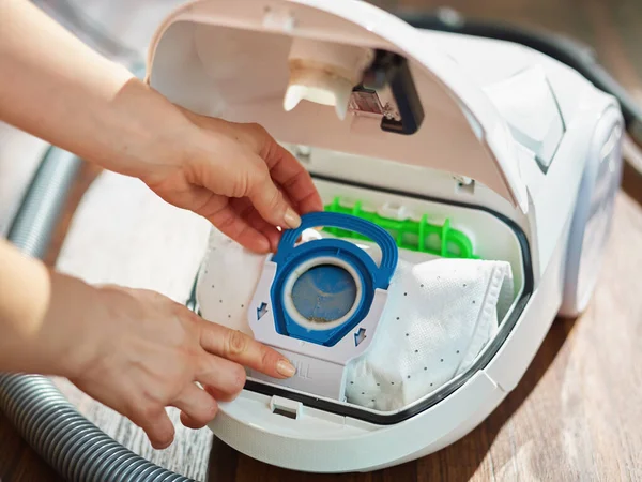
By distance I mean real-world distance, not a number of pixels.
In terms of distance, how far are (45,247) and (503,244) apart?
0.62m

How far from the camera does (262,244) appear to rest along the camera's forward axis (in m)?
0.76

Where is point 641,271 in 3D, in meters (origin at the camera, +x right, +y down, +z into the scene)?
(0.44, 0.04, 0.99)

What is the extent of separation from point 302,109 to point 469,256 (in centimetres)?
24

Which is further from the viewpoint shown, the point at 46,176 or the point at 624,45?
the point at 624,45

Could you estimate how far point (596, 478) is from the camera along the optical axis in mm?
744

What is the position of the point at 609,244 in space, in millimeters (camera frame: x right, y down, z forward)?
(414, 5, 1036)

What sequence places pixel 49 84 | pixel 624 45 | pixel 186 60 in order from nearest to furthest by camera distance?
pixel 49 84
pixel 186 60
pixel 624 45

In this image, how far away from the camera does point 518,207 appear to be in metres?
0.66

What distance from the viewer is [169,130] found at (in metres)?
0.64

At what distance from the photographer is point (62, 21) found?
1.54 m

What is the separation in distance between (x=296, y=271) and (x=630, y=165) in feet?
2.31

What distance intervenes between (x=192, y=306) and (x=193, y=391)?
191mm

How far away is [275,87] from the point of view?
29.2 inches

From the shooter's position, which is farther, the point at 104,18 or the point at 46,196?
the point at 104,18

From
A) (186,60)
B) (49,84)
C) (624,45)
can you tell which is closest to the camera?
(49,84)

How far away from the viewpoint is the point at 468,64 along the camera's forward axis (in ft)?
2.89

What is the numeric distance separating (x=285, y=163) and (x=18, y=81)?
0.26 metres

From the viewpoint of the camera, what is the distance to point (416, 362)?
680 millimetres

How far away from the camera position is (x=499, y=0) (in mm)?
1687

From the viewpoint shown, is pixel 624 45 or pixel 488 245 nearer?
pixel 488 245

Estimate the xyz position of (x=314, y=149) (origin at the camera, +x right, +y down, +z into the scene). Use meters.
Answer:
(-0.01, -0.11, 0.87)

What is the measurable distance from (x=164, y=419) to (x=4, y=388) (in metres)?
0.27
